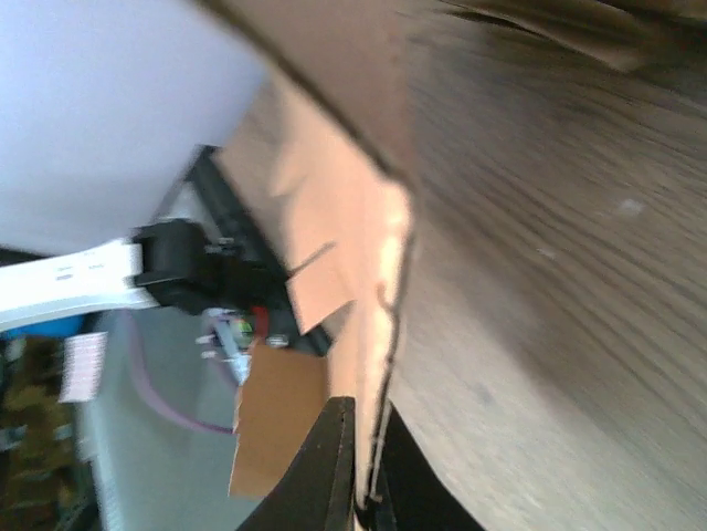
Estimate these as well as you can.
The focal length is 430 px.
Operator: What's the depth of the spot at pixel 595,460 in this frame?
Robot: about 284mm
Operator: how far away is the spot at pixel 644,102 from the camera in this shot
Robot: about 308mm
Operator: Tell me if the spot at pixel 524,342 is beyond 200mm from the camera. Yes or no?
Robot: yes
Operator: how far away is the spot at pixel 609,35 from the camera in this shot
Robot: about 311mm
